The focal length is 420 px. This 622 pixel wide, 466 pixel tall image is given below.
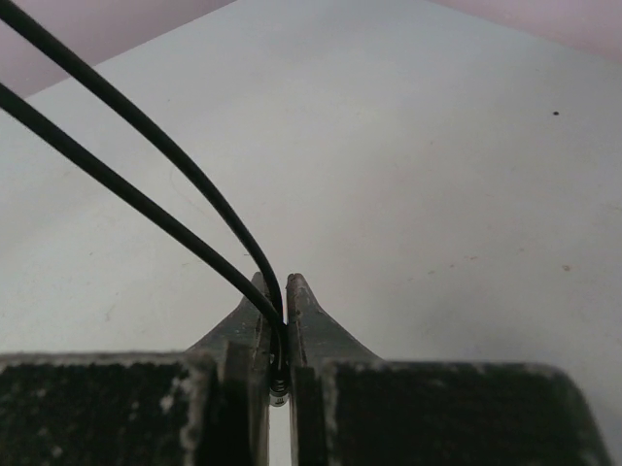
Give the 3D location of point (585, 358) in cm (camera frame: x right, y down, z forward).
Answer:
(15.4, 7.1, 24.5)

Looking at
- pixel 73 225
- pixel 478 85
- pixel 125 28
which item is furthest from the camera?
pixel 125 28

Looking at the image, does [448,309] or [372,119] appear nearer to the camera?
[448,309]

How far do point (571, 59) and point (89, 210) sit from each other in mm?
479

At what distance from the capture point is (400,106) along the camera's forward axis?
401 mm

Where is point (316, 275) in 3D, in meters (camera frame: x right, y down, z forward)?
(0.003, 0.029, 0.290)

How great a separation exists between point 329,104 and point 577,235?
0.776 ft

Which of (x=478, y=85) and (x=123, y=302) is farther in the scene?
(x=478, y=85)

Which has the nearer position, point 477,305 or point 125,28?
point 477,305

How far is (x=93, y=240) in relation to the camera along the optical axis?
12.66 inches

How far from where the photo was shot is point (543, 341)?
0.252 m

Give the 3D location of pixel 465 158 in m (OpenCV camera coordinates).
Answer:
(0.125, -0.061, 0.352)

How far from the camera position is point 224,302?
0.281 metres

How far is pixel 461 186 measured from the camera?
33.2cm

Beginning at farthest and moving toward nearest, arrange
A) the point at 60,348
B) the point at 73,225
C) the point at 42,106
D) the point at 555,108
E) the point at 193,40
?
the point at 193,40 → the point at 42,106 → the point at 555,108 → the point at 73,225 → the point at 60,348

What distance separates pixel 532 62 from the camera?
430mm

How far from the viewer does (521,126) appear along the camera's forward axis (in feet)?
1.221

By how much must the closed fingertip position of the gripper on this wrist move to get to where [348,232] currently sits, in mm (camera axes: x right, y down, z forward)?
(38, -18, 162)

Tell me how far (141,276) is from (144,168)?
0.120m

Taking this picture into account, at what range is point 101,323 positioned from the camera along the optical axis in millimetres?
275

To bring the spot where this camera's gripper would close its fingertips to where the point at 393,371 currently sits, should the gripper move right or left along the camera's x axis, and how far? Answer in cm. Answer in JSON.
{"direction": "right", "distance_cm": 1.8}

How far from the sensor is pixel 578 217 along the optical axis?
0.307 metres

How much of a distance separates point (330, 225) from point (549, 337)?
6.11 inches

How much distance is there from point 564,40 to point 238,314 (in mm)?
490

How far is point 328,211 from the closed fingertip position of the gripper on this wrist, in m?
0.181

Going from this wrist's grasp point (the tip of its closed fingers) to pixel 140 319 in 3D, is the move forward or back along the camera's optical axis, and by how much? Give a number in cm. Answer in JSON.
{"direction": "forward", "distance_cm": 12.7}

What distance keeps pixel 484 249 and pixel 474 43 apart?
0.279m
